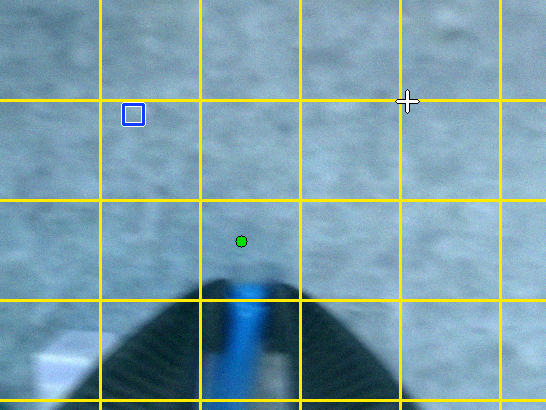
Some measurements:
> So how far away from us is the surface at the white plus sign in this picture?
10.5 centimeters.
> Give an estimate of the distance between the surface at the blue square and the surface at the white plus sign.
6.6 centimeters.
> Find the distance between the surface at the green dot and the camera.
11.6 centimeters.
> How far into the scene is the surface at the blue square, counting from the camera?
11.2 centimeters.
